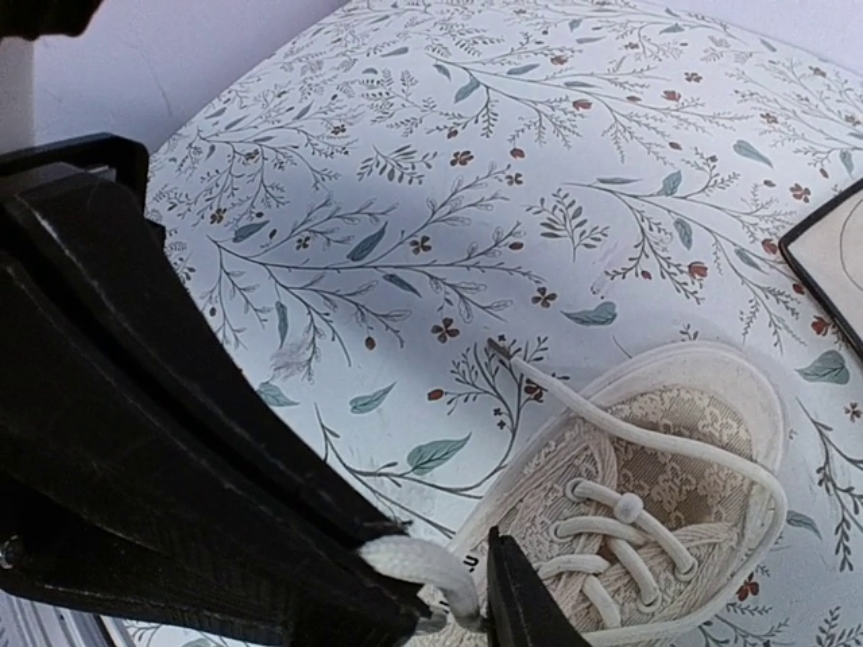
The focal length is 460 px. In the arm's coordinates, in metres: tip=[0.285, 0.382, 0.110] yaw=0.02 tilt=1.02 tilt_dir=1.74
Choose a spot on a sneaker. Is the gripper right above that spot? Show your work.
Sneaker: at (674, 512)
Spot straight below the gripper: (439, 556)
Offset right in the picture ≈ 0.071 m
Offset up in the picture ≈ 0.010 m
Picture right, in the arm's axes = (cos(yaw), sin(yaw)) = (cos(0.02), sin(0.02)) = (1.000, 0.020)
Picture up, in the arm's axes = (-sin(yaw), cos(yaw)) = (-0.020, 1.000)
Move = offset right · picture right + offset up · picture up = 0.071 · (1.000, 0.020) + 0.010 · (-0.020, 1.000) = (0.071, 0.011) m
New position = tip + move = (0.285, 0.382) + (0.071, 0.011) = (0.356, 0.393) m
Length of the move = √(0.071² + 0.011²) = 0.072 m
Lined up (within 0.02 m)? 0.072 ≥ 0.02, so no
